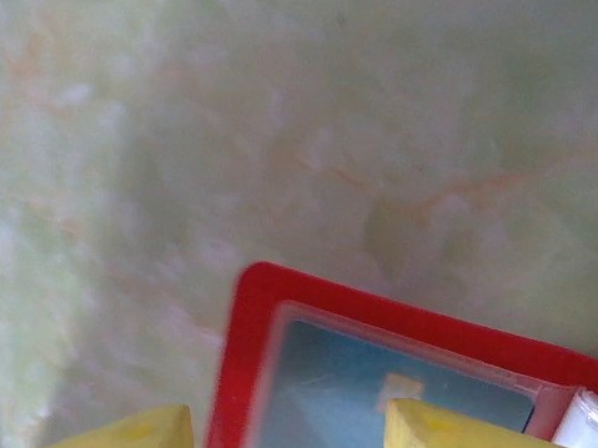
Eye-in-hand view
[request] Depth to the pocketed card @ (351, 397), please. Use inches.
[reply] It's 4.4 in away.
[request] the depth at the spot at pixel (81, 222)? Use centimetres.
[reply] Looks like 21.1 cm.
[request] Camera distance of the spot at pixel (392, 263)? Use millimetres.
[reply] Around 125 mm.
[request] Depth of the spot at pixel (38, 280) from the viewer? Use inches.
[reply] Roughly 9.5 in from the viewpoint.
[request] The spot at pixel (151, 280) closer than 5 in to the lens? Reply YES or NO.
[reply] NO
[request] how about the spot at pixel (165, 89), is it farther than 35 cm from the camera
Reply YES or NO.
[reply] NO
